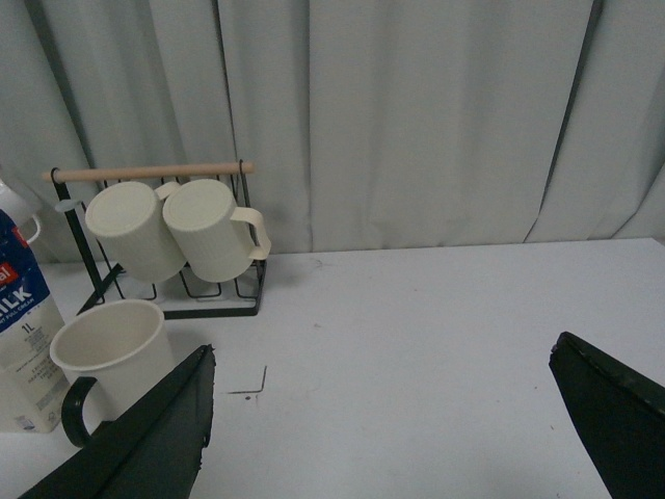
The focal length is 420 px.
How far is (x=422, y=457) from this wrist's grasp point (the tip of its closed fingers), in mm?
305

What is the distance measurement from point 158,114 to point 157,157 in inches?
2.27

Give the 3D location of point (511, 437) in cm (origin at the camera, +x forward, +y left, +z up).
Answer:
(37.0, -16.1, -16.4)

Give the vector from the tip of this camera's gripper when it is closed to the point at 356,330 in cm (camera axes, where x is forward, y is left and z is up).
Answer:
(40.2, -2.1, -6.9)

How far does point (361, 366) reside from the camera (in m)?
0.449

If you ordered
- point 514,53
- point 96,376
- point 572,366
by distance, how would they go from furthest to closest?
1. point 514,53
2. point 96,376
3. point 572,366

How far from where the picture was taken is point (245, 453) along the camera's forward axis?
0.363 m

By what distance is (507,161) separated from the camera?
56.2 centimetres

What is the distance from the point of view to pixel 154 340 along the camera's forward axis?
36.6 centimetres

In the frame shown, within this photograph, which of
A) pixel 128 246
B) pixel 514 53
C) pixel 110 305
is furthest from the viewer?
pixel 514 53

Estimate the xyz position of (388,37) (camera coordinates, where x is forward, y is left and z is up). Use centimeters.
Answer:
(46.8, -6.3, 24.6)

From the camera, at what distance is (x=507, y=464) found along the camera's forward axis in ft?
1.140

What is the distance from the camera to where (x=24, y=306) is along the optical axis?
34.4 centimetres

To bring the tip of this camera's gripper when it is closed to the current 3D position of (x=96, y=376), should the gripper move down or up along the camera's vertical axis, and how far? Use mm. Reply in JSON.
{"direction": "down", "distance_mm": 79}

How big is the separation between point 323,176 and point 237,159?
0.386 ft

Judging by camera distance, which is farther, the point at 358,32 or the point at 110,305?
the point at 358,32

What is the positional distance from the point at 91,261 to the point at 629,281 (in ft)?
2.394

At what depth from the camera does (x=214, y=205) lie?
1.431 feet

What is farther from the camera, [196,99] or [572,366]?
[196,99]

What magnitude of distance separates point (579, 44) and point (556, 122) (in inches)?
3.57

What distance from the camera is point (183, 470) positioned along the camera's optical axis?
8.2 centimetres

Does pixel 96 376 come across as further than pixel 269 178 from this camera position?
No

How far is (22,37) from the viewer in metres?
0.454

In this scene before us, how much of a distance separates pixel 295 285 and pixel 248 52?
0.301 metres

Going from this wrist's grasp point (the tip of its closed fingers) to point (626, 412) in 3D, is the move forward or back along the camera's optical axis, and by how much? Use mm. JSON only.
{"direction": "back", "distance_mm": 24}

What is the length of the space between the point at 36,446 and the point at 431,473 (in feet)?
1.164

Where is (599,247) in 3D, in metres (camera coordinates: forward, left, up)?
(0.649, -0.421, 0.010)
